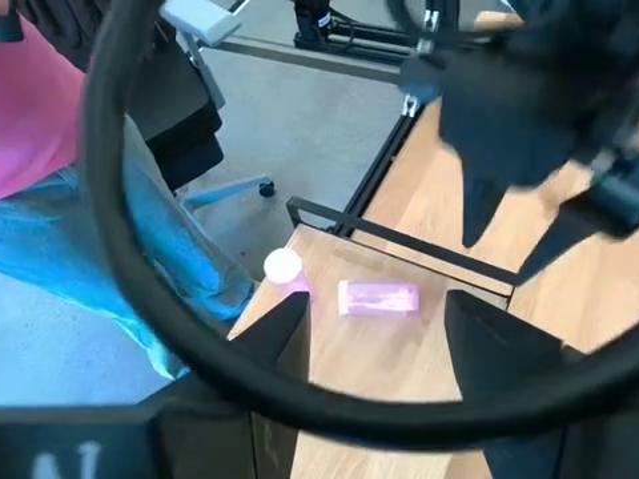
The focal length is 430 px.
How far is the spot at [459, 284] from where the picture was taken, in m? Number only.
0.348

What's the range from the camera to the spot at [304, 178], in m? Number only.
1.732

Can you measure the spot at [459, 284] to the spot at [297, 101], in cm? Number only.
181.1

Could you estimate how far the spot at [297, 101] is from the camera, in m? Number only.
2.009

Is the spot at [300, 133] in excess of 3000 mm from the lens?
No.

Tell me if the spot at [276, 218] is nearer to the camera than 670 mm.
No.

